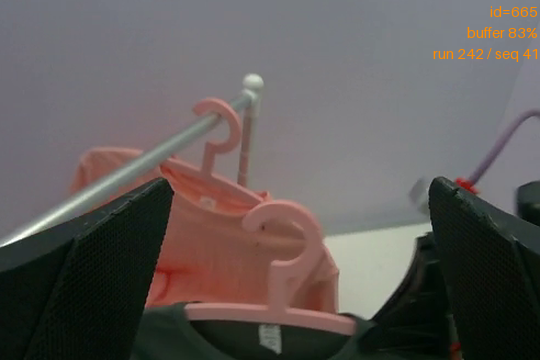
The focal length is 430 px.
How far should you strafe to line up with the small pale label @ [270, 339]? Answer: Taken left-right from the claw, the small pale label @ [270, 339] is located 1.5 inches left.
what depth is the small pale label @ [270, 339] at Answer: Measured from the camera, the small pale label @ [270, 339] is 16.2 inches away.
